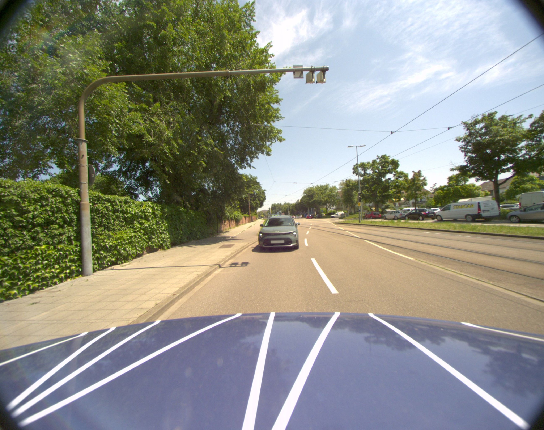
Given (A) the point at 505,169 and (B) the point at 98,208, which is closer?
(B) the point at 98,208

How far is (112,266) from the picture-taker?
20.4 feet

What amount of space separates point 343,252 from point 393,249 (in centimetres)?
218

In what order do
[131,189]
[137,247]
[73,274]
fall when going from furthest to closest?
[131,189] → [137,247] → [73,274]

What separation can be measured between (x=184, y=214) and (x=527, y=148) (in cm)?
2790

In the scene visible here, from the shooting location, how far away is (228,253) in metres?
8.50

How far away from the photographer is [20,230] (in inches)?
155

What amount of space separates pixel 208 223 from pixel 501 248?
54.5 feet

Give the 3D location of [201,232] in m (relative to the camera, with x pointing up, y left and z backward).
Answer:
(-1.13, 5.27, -14.09)

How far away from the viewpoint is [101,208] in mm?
5865

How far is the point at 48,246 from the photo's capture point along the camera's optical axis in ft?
14.6

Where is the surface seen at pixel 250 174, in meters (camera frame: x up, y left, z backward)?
(14.16, 7.32, -63.12)

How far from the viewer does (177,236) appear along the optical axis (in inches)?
418

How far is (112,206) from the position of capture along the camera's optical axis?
20.4 ft

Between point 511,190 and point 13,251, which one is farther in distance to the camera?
point 511,190

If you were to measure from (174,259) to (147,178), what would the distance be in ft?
43.0

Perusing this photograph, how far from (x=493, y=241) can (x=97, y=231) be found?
15.4 metres

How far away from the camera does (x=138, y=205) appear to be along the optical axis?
7.65 meters

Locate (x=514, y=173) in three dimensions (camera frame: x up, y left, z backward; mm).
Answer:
(3943, -21670, -17148)

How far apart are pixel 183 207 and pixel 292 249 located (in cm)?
785

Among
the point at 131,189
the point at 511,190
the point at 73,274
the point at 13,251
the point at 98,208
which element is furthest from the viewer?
the point at 511,190

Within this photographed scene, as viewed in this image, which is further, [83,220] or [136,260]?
[136,260]

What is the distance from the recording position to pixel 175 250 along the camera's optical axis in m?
10.0
